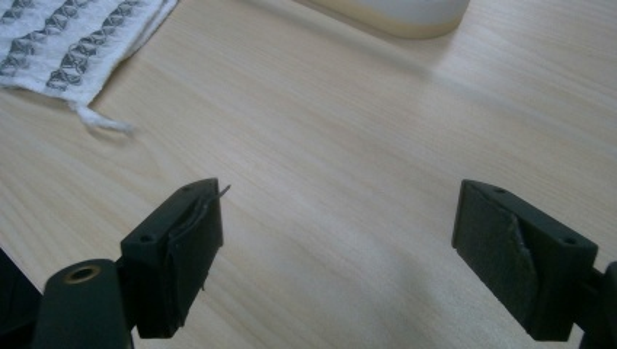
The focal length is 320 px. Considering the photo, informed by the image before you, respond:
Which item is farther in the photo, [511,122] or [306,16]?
[306,16]

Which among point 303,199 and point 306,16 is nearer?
point 303,199

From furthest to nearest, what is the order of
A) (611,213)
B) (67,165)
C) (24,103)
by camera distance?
1. (24,103)
2. (67,165)
3. (611,213)

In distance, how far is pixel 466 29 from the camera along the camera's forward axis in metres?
0.19

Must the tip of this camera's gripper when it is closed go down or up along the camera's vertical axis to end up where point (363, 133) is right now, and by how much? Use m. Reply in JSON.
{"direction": "up", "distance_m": 0.027}

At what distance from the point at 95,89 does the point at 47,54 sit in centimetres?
5.0

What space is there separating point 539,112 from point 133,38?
233 mm

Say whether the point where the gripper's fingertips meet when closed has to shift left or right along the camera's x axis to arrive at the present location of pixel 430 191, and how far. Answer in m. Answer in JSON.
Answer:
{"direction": "right", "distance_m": 0.044}

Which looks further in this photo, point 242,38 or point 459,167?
point 242,38

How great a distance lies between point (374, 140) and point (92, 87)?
158mm

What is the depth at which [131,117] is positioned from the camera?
0.541ft

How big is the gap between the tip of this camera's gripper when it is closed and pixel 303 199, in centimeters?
2.7

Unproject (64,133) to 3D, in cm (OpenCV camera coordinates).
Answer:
(-12.5, -2.1, 16.2)

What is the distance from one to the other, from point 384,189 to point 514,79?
0.324ft

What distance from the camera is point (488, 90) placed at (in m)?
0.16

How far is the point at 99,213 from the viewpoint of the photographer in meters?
0.14

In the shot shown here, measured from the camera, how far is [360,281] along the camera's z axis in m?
0.12

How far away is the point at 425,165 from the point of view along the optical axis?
0.14 metres

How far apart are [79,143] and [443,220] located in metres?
0.18

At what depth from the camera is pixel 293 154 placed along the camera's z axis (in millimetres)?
149

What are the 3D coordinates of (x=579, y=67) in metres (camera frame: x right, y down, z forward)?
(0.146, -0.057, 0.168)

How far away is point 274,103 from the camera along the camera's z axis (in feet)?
0.54

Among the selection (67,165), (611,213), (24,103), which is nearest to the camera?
(611,213)

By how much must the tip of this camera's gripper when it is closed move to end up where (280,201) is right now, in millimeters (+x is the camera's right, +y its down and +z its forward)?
(-21, 5, 25)

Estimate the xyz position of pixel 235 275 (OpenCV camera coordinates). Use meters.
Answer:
(-0.028, 0.039, 0.123)

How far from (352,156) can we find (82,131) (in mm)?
138

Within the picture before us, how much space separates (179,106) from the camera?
0.17m
